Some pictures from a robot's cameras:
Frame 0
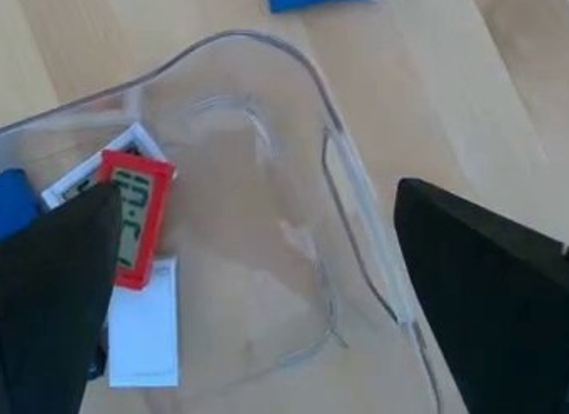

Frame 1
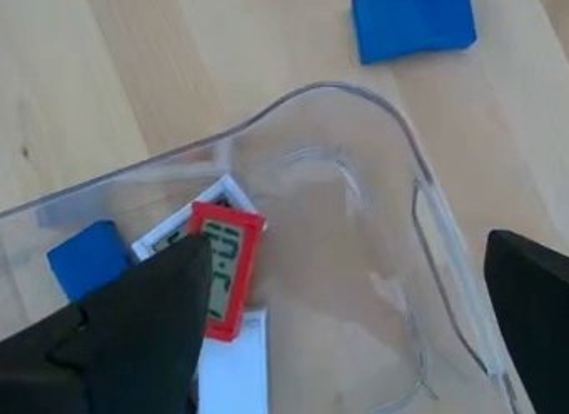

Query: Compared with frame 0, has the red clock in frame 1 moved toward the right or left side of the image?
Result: Right
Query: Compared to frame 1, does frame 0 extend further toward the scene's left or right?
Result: Right
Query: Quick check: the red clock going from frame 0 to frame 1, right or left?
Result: Right
